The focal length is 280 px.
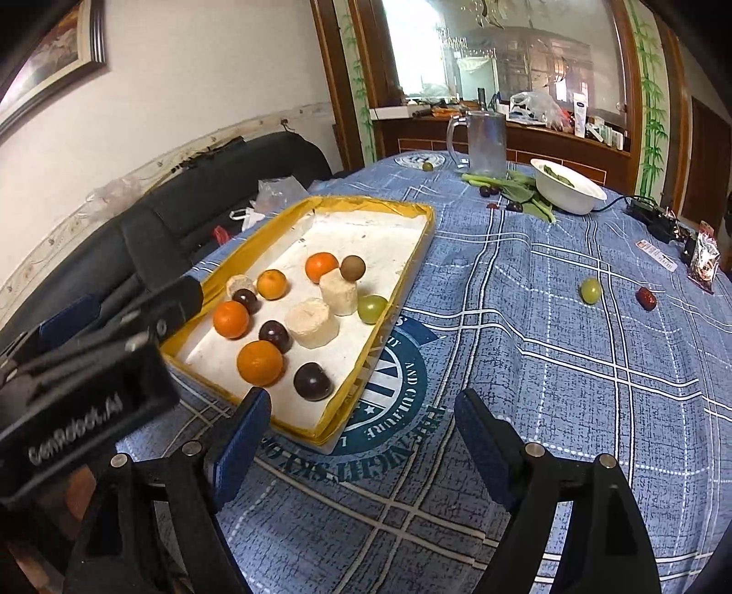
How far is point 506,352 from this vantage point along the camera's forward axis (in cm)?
17.3

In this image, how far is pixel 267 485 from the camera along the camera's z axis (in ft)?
0.470

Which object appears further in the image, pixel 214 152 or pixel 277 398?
pixel 214 152

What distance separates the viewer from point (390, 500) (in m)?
0.129

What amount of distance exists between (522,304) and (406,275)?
0.109 m

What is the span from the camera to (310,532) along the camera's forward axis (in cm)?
11.8

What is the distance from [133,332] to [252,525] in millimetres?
130

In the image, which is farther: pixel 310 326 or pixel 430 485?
pixel 310 326

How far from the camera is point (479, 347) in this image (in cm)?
18.7

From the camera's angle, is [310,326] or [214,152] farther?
[214,152]

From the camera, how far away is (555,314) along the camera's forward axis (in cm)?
21.0

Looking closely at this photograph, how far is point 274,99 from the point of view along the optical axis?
3.757 feet

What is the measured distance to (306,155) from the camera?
1.207m

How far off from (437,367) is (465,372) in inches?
0.86

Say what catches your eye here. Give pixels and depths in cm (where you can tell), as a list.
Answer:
- red date [646,297]
- yellow-rimmed white tray [366,203]: 35.2 cm
- loose green fruit [589,291]: 20.5 cm

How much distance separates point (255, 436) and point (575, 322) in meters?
0.257

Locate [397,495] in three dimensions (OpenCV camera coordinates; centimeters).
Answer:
(2.0, 9.9, 13.0)

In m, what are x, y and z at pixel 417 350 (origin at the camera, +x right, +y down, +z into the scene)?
(0.042, 0.026, 0.210)
